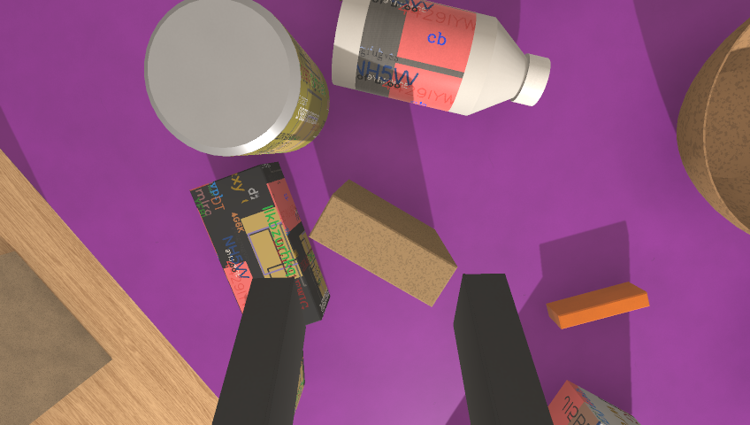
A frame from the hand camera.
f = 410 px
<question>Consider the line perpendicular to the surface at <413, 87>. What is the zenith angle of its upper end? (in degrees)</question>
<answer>51 deg</answer>
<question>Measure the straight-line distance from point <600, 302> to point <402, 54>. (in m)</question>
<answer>0.22 metres</answer>
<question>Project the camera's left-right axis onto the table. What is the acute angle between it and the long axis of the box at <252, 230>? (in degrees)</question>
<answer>71 deg</answer>
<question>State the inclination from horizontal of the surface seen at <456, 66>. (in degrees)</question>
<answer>16 deg</answer>
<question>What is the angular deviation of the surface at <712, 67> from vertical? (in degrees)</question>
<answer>13 deg</answer>
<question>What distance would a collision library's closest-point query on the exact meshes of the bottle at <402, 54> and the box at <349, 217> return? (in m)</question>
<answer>0.06 metres</answer>
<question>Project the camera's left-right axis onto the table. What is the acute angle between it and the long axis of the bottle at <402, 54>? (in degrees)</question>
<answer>13 deg</answer>
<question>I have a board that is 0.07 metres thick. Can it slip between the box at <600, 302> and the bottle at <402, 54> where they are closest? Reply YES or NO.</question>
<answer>YES</answer>
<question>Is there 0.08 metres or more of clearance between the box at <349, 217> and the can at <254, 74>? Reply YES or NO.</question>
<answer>NO</answer>
